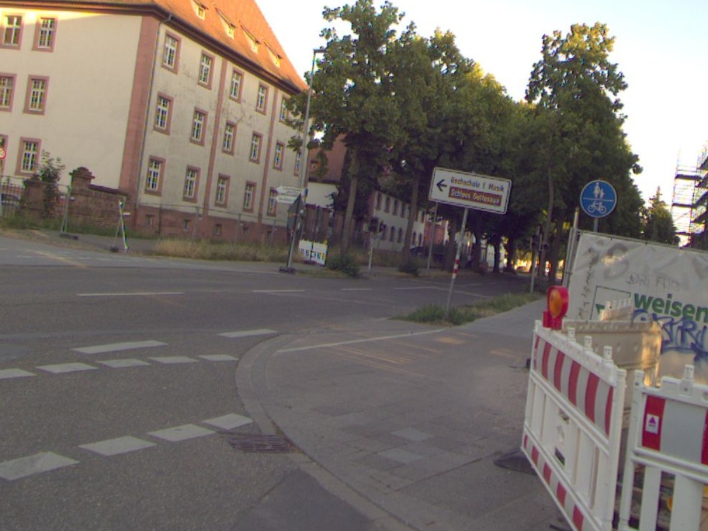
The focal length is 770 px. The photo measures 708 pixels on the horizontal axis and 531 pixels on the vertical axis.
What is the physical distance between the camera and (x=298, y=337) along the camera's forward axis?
1162 cm

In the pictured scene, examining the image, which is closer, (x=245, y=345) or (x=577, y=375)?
(x=577, y=375)

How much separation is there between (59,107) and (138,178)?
19.4ft

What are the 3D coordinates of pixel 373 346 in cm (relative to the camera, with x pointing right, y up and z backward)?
(29, -115, -1135)

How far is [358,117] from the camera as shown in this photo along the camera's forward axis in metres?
32.9

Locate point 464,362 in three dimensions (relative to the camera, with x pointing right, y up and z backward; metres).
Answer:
(1.55, -1.30, -10.69)

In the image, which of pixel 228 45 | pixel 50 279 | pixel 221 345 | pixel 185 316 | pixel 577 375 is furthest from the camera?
pixel 228 45

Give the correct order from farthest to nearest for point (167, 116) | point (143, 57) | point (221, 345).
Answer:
point (167, 116) > point (143, 57) > point (221, 345)

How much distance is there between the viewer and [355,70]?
34171mm

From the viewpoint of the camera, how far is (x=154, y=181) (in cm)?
4275

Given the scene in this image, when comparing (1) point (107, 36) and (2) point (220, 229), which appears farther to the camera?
(2) point (220, 229)

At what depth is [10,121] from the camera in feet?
141

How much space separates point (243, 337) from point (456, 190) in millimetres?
7265

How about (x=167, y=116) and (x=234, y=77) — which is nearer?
(x=167, y=116)

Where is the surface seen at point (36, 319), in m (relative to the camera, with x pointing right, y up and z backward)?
(-3.89, -0.63, -9.75)

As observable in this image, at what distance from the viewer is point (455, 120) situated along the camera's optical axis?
150 feet

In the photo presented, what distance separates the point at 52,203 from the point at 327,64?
1403cm

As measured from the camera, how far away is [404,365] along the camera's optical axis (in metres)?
9.82

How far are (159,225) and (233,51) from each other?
461 inches

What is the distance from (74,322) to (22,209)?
26.6 m

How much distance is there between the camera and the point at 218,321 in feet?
39.6

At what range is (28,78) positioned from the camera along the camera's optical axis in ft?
140

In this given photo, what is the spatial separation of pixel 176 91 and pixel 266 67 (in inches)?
408
